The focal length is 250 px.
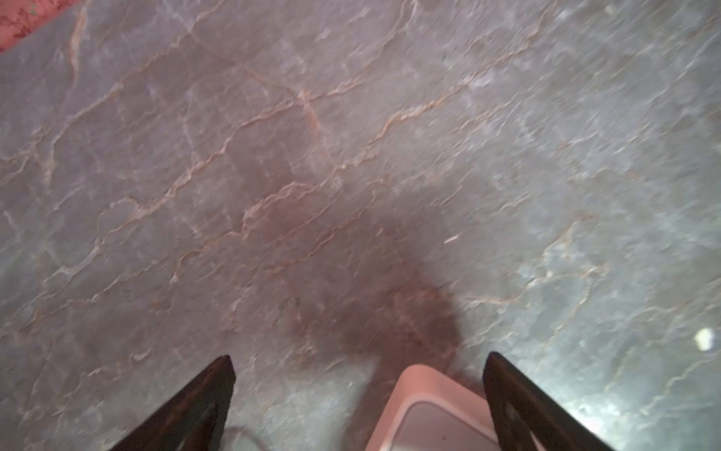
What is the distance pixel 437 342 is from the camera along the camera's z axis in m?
0.112

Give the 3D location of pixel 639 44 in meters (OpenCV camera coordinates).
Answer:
(0.117, -0.070, 0.105)

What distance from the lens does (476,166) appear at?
11.4 cm

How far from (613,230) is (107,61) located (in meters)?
0.276

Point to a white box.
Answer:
(429, 406)

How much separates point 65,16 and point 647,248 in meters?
0.334

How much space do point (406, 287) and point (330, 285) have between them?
0.118 ft

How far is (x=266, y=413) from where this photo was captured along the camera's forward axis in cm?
12.4

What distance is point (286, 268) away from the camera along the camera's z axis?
0.126 meters

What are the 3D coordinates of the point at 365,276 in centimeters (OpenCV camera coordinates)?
(0.3, 2.3, 11.9)

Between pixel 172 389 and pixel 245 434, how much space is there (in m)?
0.045

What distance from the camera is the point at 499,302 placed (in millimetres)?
109

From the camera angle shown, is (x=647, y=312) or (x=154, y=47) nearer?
(x=647, y=312)

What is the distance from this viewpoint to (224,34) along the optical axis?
139 millimetres

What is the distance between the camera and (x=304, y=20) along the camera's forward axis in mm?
132

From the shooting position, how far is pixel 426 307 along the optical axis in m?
0.114

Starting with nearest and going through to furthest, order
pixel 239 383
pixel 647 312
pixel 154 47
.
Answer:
1. pixel 647 312
2. pixel 239 383
3. pixel 154 47

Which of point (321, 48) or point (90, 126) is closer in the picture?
point (321, 48)
